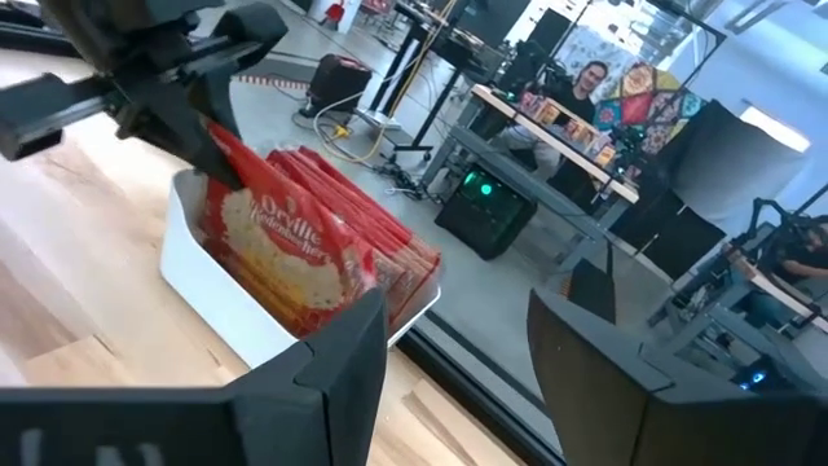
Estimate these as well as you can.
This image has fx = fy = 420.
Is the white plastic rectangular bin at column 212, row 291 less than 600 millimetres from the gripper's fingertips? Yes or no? yes
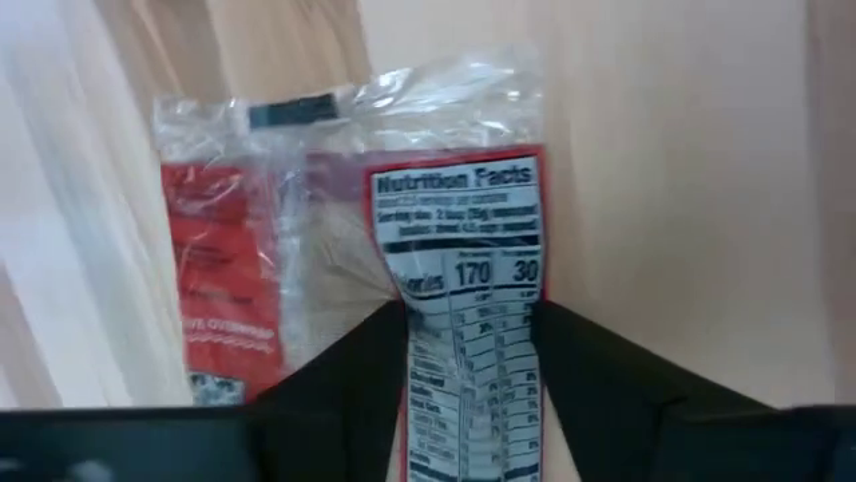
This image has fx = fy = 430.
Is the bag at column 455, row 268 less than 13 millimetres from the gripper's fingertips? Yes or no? no
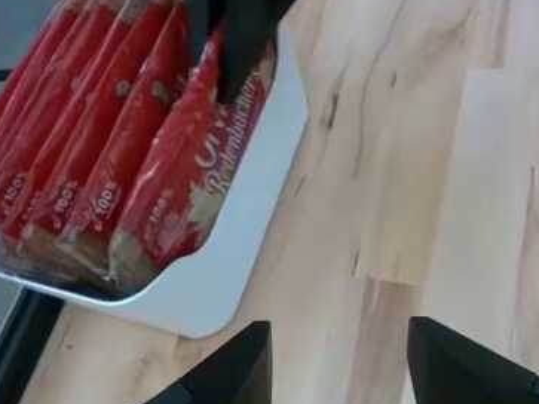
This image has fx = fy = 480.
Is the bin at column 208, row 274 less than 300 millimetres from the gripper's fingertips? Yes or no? yes
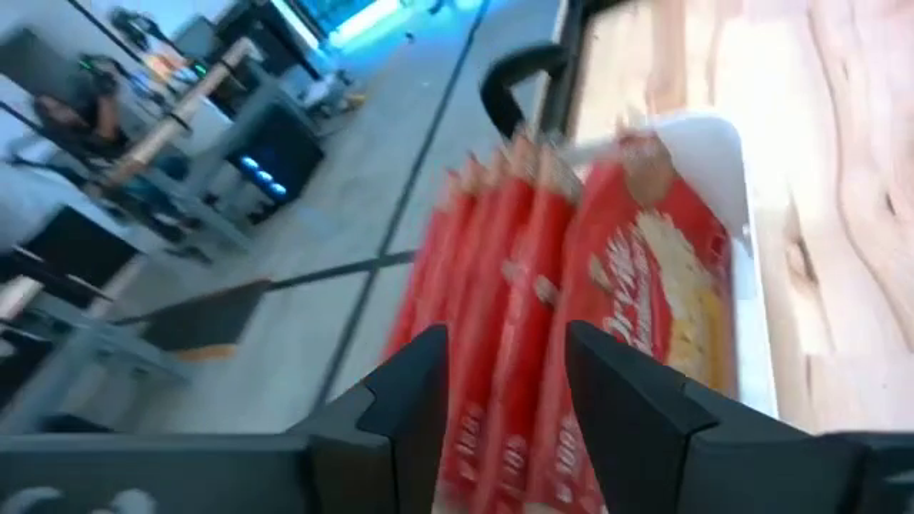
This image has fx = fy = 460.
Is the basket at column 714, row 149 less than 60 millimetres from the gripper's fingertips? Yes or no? no
